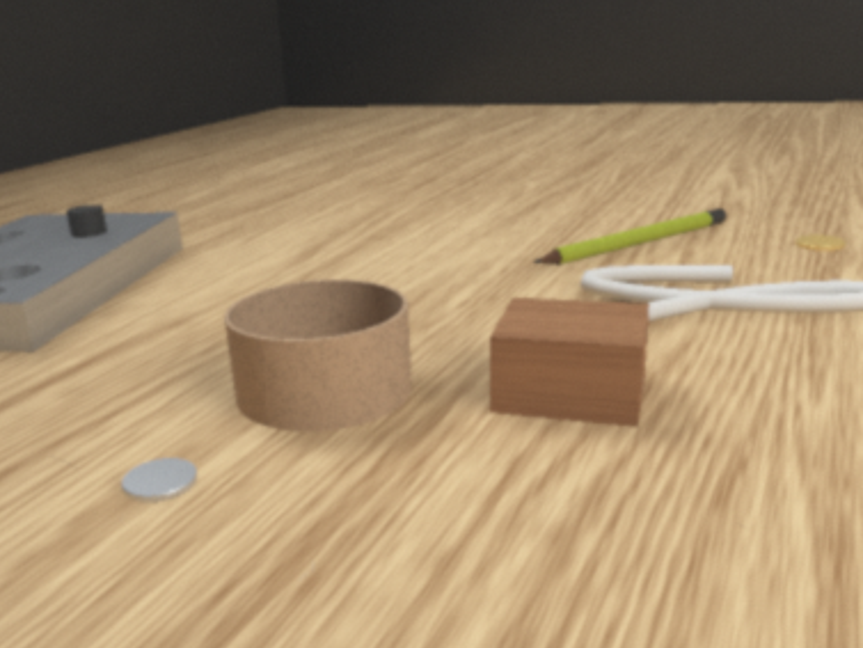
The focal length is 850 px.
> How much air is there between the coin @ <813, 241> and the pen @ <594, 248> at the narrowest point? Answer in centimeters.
3.8
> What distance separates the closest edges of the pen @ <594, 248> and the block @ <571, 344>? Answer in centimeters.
9.9
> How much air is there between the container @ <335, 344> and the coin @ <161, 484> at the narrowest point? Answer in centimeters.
2.7
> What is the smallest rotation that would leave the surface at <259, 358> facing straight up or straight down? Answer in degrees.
90
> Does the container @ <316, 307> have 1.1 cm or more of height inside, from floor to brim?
Yes
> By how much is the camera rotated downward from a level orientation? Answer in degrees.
20
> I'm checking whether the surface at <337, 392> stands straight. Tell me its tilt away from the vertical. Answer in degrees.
0
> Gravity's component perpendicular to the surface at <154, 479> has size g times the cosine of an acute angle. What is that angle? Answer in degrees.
0
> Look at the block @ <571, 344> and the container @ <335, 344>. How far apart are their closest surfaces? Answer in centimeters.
2.5
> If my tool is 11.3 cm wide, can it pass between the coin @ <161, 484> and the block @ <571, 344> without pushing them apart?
No
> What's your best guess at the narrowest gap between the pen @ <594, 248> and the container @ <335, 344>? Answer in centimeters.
10.7
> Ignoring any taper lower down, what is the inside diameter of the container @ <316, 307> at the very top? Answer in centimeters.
5.0
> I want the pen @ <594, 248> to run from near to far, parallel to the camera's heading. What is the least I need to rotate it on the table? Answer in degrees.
56
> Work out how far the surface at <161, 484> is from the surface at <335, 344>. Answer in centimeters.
5.5
